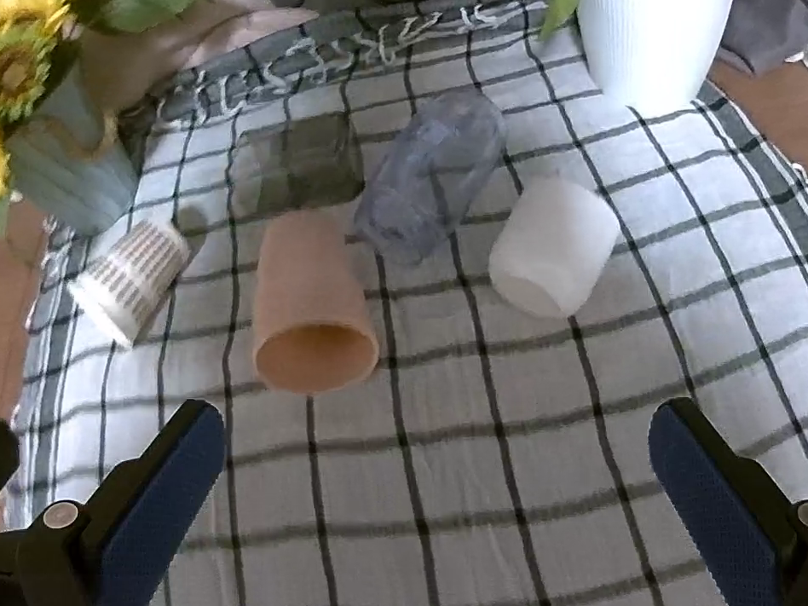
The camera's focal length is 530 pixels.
1. What width must the gripper clear to close on the white cup at (554, 246)?
0.063 meters
2. I'd like to know the distance between the white plant pot at (653, 15) and the checked cloth at (445, 565).
0.387 meters
3. Estimate the camera's range to the white plant pot.
0.332 meters
